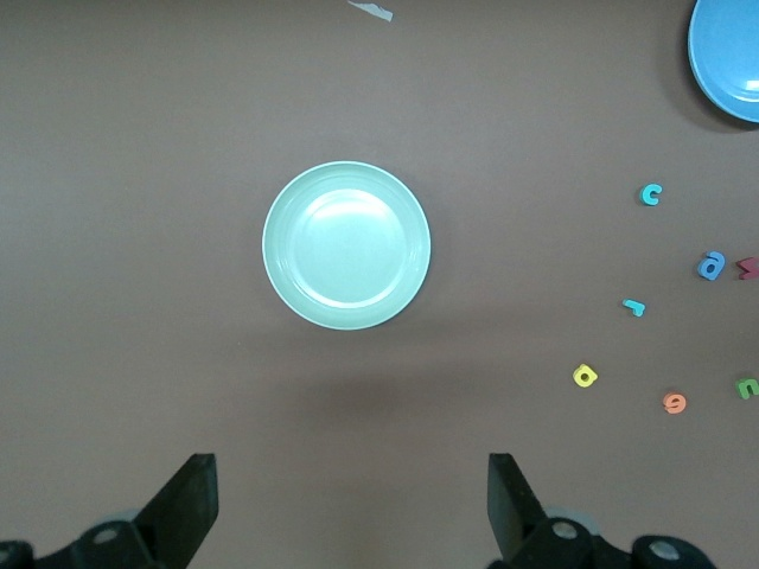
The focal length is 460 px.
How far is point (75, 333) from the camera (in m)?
0.577
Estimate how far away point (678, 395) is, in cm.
58.3
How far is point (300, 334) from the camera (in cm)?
57.7
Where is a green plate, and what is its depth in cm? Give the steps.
Pixel: (346, 231)
Opposite edges: (262, 245), (429, 245)
Span in pixels = 429 - 262 = 167 px
Physical span ~ 19.6 cm
Distance from the camera = focal length * physical span / span in pixels = 460 * 19.6 / 167 = 54.0 cm
